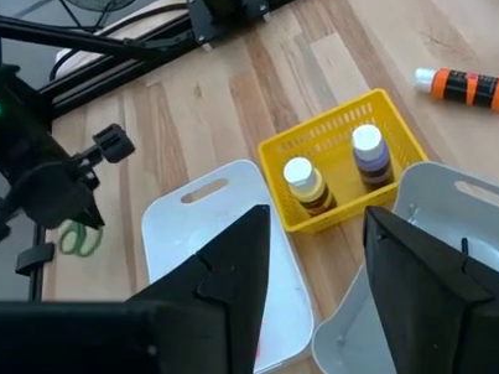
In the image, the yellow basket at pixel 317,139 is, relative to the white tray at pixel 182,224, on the right.
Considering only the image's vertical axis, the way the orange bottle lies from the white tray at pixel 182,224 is up.
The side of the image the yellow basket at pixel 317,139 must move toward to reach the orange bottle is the right.
